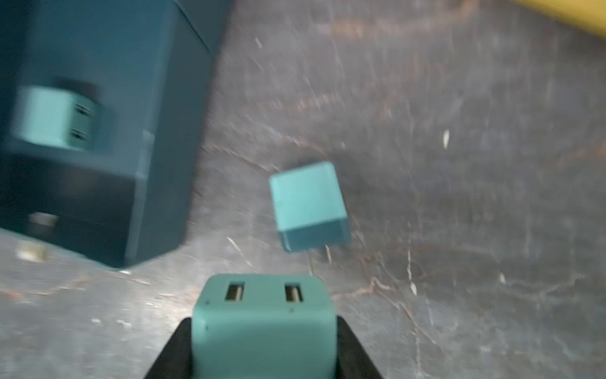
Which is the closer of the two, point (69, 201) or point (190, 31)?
point (190, 31)

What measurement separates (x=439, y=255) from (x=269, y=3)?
0.661 ft

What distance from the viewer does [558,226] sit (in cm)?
18.3

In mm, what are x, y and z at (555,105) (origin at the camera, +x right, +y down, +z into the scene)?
(149, -48, 188)

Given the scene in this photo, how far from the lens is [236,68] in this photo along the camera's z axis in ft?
0.652

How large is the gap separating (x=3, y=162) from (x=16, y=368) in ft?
0.523

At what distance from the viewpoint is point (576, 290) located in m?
0.181

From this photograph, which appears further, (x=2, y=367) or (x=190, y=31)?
(x=2, y=367)

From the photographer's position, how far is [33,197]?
0.197 metres

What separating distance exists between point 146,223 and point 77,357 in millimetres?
143

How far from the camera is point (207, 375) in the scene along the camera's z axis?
0.073 m

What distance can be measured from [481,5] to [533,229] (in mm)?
135

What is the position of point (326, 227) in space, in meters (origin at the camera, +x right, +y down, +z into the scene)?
(0.012, 0.020, 0.162)

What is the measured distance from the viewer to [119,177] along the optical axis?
0.197m

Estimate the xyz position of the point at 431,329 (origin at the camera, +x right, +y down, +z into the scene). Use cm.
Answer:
(7.5, 7.8, 18.2)

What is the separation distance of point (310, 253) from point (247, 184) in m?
0.062

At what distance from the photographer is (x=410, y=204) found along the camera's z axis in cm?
18.7

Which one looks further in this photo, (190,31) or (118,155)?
(118,155)

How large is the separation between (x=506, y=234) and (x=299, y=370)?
0.162 m

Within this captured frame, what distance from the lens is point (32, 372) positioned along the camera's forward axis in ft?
0.626

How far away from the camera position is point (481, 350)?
0.181 metres
